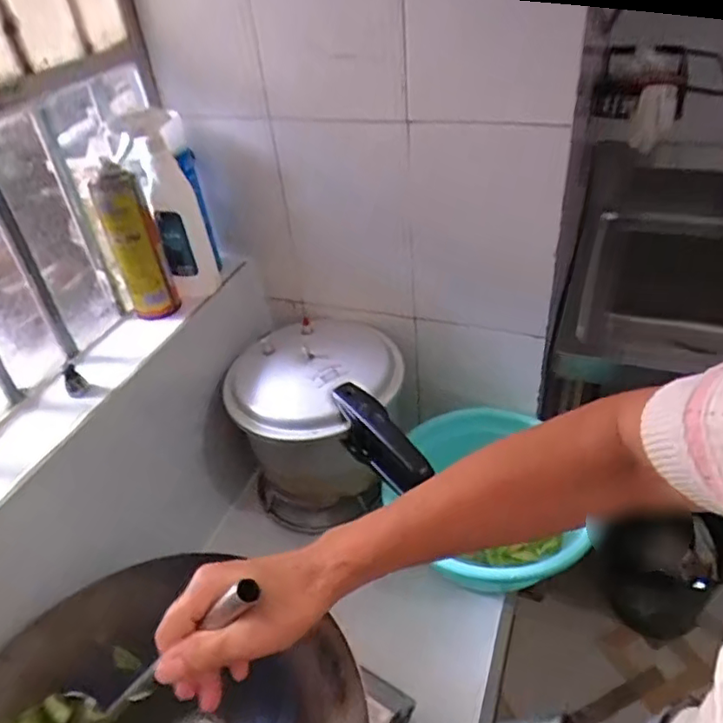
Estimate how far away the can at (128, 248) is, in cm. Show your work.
Edges: (102, 158), (163, 317)
Real span: about 23.6 cm
Span in the image = sqrt((163 - 102)^2 + (317 - 158)^2) = 170 px
Focal length: about 600 px
Distance from the camera = focal length * real span / span in the image = 600 * 23.6 / 170 = 83.3 cm
